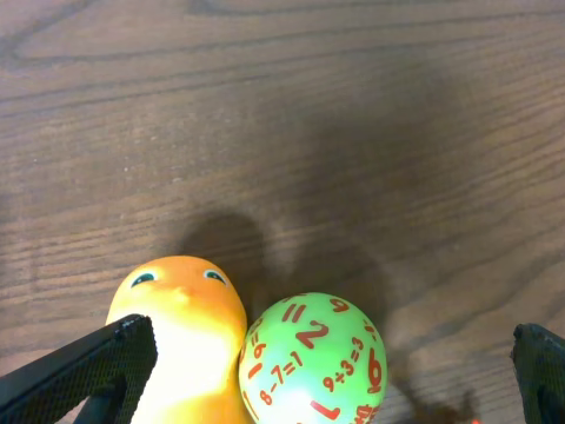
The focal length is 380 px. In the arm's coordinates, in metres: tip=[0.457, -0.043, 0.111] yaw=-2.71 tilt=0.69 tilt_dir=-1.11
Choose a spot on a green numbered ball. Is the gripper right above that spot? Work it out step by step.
Green numbered ball: at (312, 353)
Spot straight below the gripper: (334, 337)
Offset right in the picture ≈ -0.008 m
Offset up in the picture ≈ -0.006 m
Picture right, in the arm's axes = (cos(yaw), sin(yaw)) = (cos(-2.71), sin(-2.71)) = (-0.908, -0.418)
Picture up, in the arm's axes = (-sin(yaw), cos(yaw)) = (0.418, -0.908)
Move = offset right × picture right + offset up × picture up = -0.008 × (-0.908, -0.418) + (-0.006) × (0.418, -0.908) = (0.005, 0.009) m
Goal = tip + move = (0.457, -0.043) + (0.005, 0.009) = (0.462, -0.034) m
Distance to move = √(0.005² + 0.009²) = 0.010 m
Lined up (within 0.02 m)? 0.010 < 0.02, so yes
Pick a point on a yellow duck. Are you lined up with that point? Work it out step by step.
Yellow duck: at (178, 290)
Spot straight below the gripper: (334, 337)
Offset right in the picture ≈ -0.064 m
Offset up in the picture ≈ 0.019 m
Picture right, in the arm's axes = (cos(yaw), sin(yaw)) = (cos(-2.71), sin(-2.71)) = (-0.908, -0.418)
Picture up, in the arm's axes = (-sin(yaw), cos(yaw)) = (0.418, -0.908)
Move = offset right × picture right + offset up × picture up = -0.064 × (-0.908, -0.418) + 0.019 × (0.418, -0.908) = (0.066, 0.009) m
Goal = tip + move = (0.457, -0.043) + (0.066, 0.009) = (0.523, -0.034) m
Distance to move = √(0.066² + 0.009²) = 0.067 m
Lined up (within 0.02 m)? 0.067 ≥ 0.02, so no
